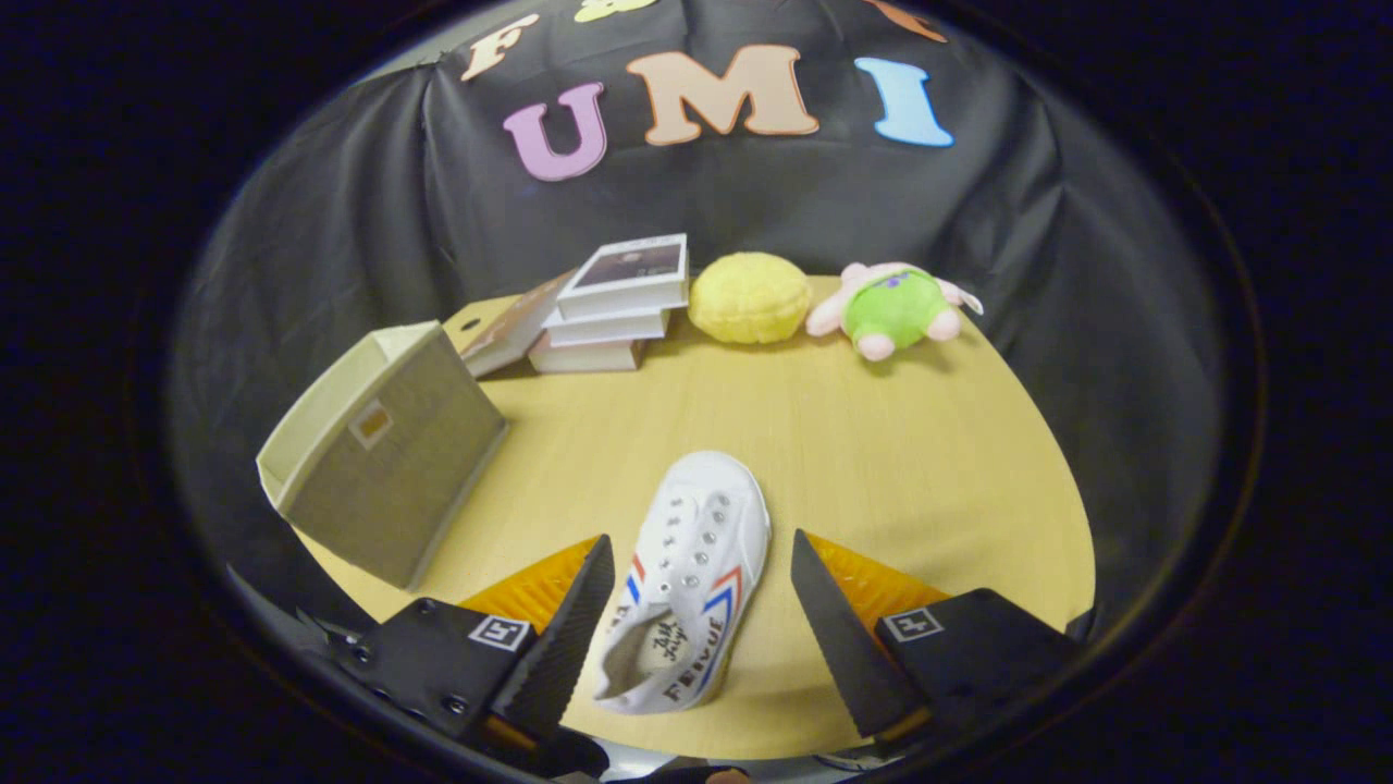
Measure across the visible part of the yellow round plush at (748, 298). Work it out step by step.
Physical size ≈ 15.4 cm
Opposite edges: (690, 298), (810, 298)
Size in the image = 810 − 690 = 120 px
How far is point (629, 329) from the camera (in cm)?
43.6
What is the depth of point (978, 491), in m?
0.249
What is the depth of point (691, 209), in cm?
71.8
